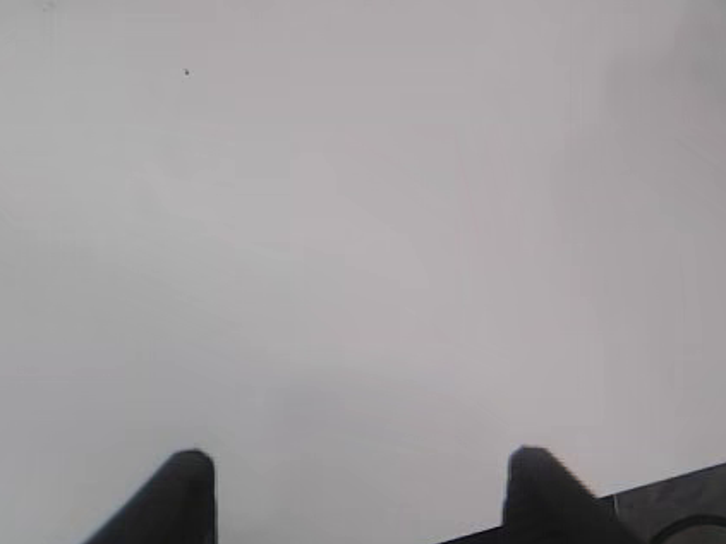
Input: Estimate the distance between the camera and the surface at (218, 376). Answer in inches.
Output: 14.2 inches
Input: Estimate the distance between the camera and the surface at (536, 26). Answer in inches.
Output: 15.2 inches
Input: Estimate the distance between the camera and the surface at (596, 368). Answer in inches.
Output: 15.8 inches
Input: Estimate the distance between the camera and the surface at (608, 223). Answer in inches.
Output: 15.7 inches
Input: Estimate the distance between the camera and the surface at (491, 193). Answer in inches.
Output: 15.2 inches
